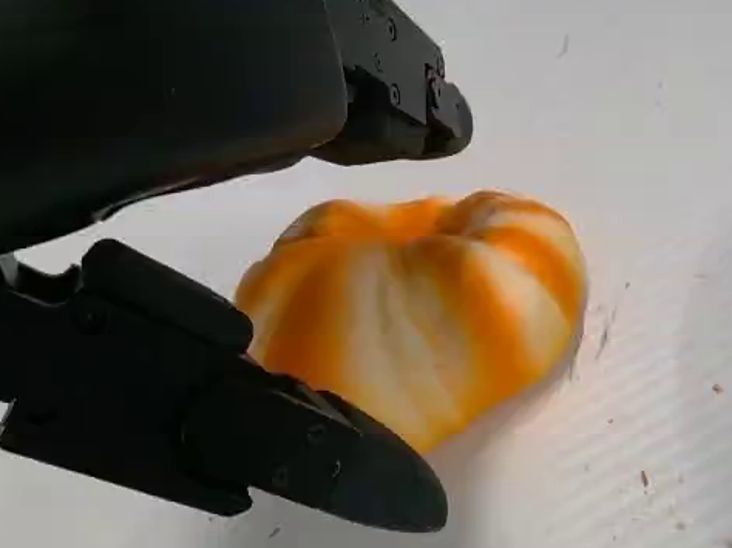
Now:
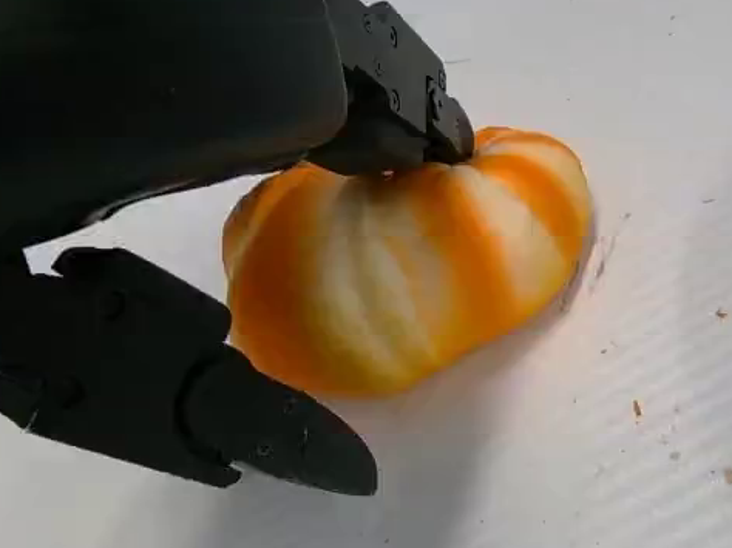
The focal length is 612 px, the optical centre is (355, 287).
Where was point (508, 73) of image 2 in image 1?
[507, 131]
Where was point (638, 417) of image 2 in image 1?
[646, 486]
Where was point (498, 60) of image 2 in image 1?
[496, 117]
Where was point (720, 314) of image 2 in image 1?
[716, 389]
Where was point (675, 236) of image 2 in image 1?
[673, 310]
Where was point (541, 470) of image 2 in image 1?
[557, 535]
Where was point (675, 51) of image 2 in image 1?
[666, 124]
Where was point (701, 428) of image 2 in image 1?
[704, 499]
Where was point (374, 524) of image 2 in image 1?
out of view
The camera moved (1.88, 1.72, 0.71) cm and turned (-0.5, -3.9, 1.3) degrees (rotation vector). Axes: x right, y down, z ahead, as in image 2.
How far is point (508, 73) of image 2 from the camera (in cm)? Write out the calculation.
Same point in image 1: (507, 131)
Lens distortion: small
With the camera's turn undone = (507, 131) rotated by (0.5, 3.9, -1.3) degrees = (549, 118)
Shift in y = 118 − 73 = 45 px
Pixels from centre = 118 − 287 = -169 px
Depth = (focal length × move down − pixels from centre × move ahead) ÷ shift = (612 × 1.72 − (-169) × 0.71) ÷ 45 = (1052.64 − (-119.99)) ÷ 45 = 1172.63 ÷ 45 = 26.1 cm
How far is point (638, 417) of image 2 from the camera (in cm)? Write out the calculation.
Same point in image 1: (646, 486)
Lens distortion: small
With the camera's turn undone = (646, 486) rotated by (0.5, 3.9, -1.3) degrees = (703, 480)
Shift in x = 703 − 638 = 65 px
Pixels from centre = 703 − 355 = 348 px
Depth = (focal length × move right − pixels from centre × move ahead) ÷ shift = (612 × 1.88 − 348 × 0.71) ÷ 65 = (1150.56 − 247.08) ÷ 65 = 903.48 ÷ 65 = 13.9 cm
